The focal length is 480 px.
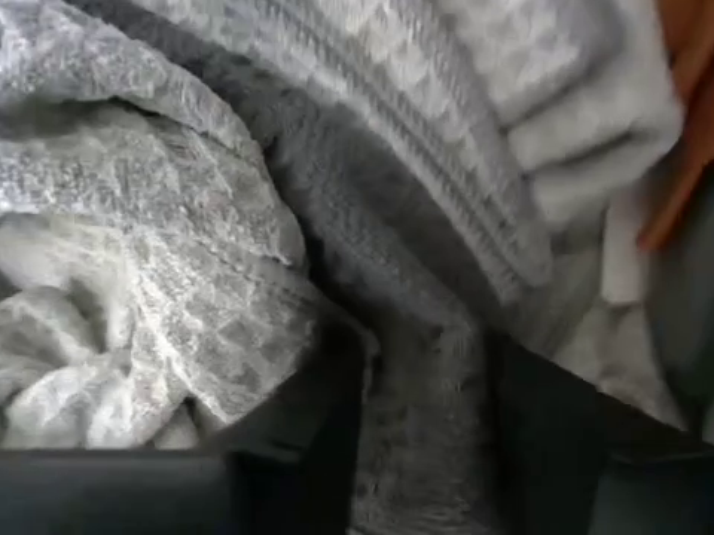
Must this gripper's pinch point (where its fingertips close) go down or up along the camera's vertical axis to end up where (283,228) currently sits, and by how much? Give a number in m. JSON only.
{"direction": "up", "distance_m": 0.027}

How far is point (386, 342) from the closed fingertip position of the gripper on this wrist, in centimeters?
1.8

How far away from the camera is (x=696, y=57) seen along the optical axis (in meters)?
0.102

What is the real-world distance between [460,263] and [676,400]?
0.073 meters

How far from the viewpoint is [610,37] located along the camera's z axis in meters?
0.087

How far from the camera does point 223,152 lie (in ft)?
0.277

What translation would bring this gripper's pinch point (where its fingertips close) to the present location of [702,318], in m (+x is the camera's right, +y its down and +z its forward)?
(0.071, -0.007, 0.005)

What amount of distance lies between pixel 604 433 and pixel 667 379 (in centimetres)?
7.9

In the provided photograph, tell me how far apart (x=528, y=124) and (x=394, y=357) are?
0.177ft

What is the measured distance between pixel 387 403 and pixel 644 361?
7.2 cm

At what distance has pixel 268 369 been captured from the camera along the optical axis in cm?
9.3

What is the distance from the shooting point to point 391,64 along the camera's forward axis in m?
0.086

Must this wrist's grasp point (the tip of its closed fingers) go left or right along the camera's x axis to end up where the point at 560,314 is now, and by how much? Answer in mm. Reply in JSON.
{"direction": "right", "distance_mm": 36}

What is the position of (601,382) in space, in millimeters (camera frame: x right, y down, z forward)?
(62, 29, 119)

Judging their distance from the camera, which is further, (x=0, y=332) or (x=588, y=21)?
(x=0, y=332)

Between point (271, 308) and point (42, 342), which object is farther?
point (42, 342)

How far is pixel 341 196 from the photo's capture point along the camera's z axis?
0.089 metres

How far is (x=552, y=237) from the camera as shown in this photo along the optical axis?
109mm

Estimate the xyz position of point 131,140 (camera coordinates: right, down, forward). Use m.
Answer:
(-0.039, -0.022, 0.083)

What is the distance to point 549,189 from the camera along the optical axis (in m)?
0.103

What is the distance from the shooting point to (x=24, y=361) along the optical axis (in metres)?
0.125

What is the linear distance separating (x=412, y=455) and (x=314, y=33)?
81mm

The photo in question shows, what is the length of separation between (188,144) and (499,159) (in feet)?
0.192

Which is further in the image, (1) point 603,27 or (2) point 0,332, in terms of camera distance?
(2) point 0,332

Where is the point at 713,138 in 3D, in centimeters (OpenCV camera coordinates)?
(8.1, -2.9, 10.6)
